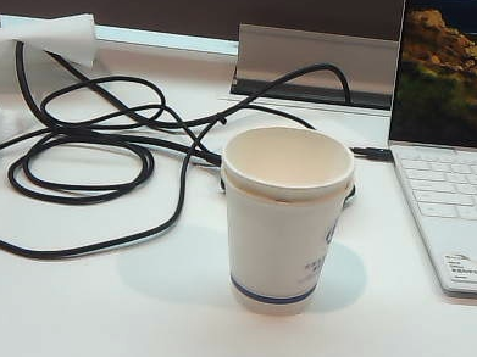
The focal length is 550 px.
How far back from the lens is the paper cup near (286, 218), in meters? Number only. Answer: 0.284
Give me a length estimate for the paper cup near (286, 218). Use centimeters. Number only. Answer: 11.0
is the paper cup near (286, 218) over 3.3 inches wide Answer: no
